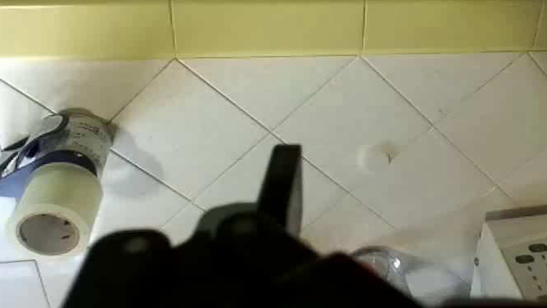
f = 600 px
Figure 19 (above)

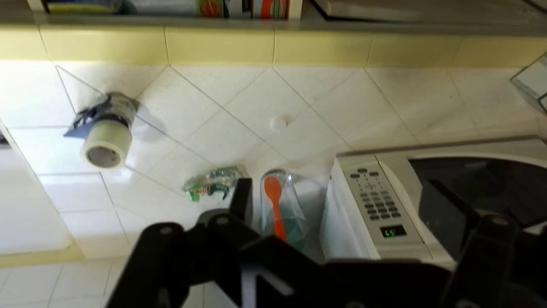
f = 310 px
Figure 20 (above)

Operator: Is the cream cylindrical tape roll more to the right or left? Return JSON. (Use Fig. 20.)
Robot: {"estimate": "left"}
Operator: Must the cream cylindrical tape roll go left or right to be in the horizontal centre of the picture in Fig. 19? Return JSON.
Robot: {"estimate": "right"}
